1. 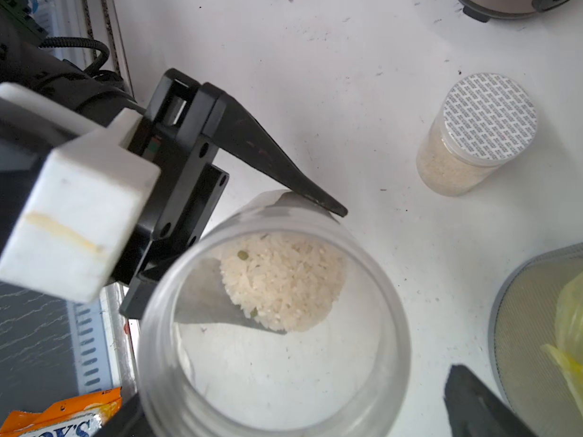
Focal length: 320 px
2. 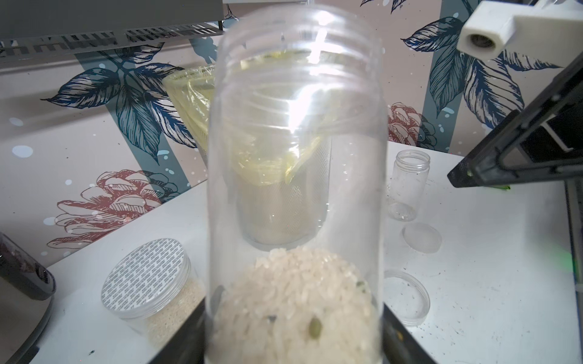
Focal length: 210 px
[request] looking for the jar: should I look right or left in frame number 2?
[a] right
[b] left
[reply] a
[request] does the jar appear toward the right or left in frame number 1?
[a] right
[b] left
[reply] a
